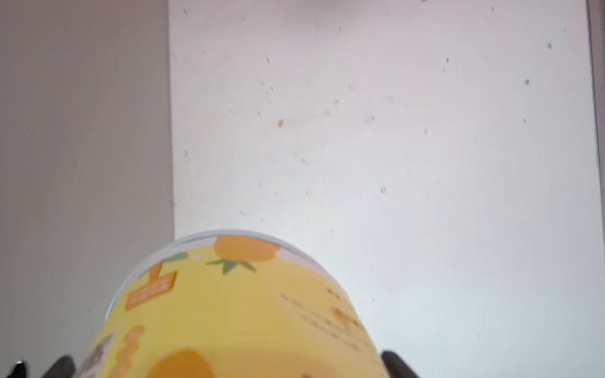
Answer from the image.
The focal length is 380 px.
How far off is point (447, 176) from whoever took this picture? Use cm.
The distance from the camera to point (447, 176) is 44.2 cm.
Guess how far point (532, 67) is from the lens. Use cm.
The camera is separated from point (532, 67) by 45.0 cm.
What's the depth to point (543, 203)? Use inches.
From the lens, point (543, 203) is about 17.8 in away.
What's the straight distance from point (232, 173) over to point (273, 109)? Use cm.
The straight-line distance between point (232, 173) and point (273, 109) is 8.1 cm.
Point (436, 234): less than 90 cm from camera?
yes
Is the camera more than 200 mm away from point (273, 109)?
yes
